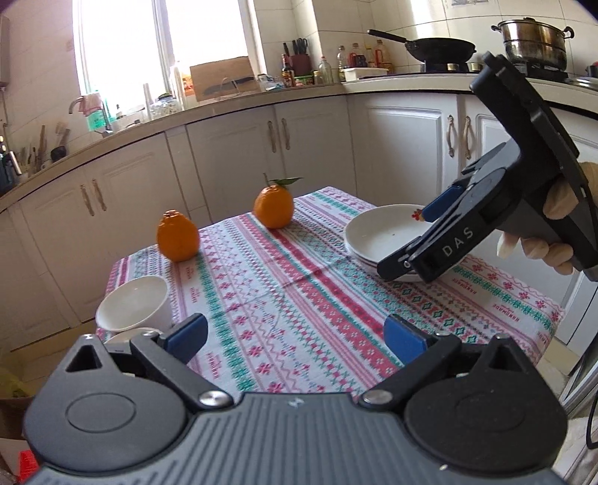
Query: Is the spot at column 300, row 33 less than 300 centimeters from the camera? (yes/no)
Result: yes
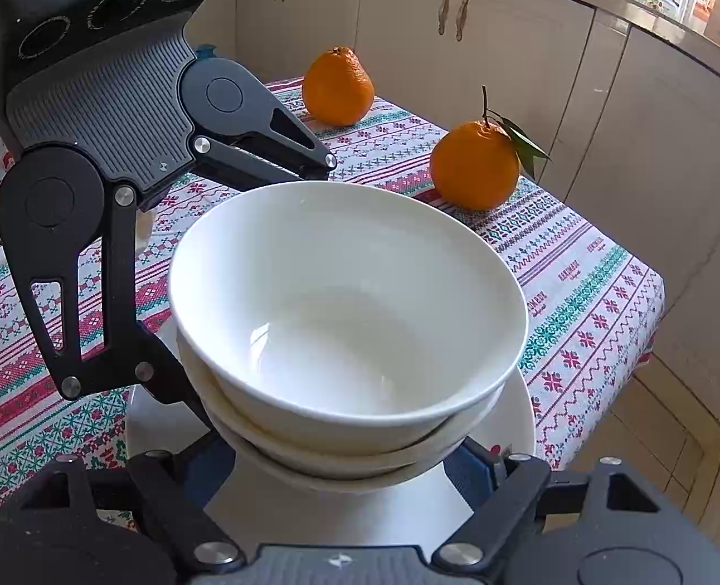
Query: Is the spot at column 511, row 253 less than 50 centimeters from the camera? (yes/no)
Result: yes
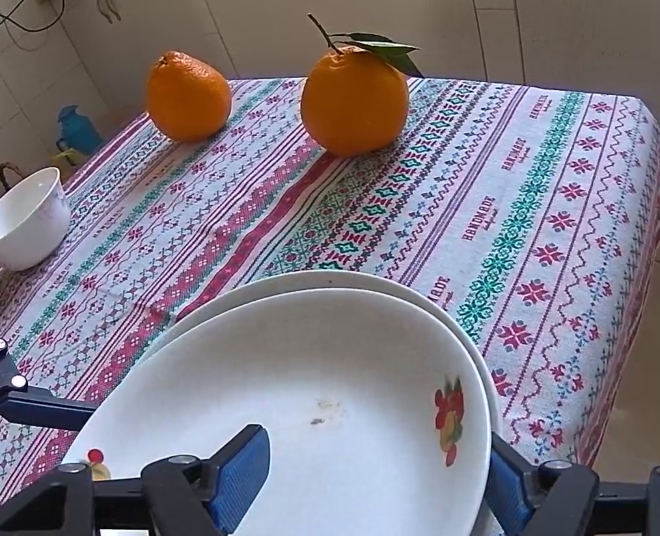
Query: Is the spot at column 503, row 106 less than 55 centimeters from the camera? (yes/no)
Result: yes
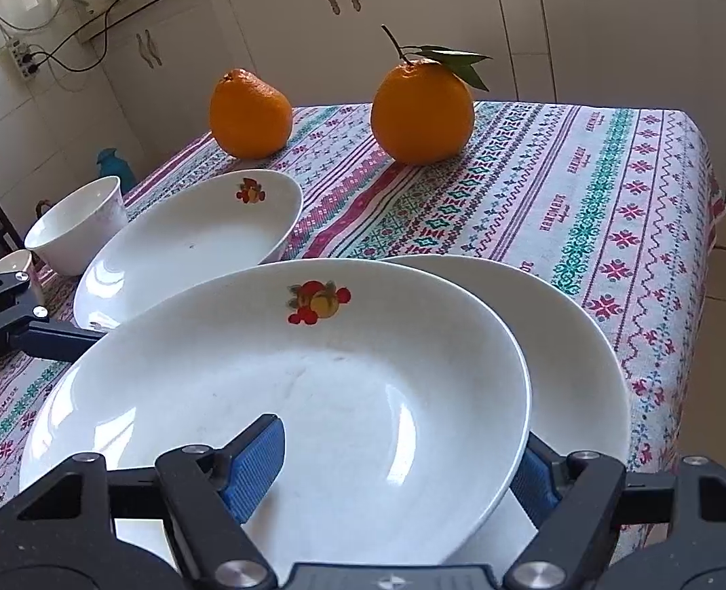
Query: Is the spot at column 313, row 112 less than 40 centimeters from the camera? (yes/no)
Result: no
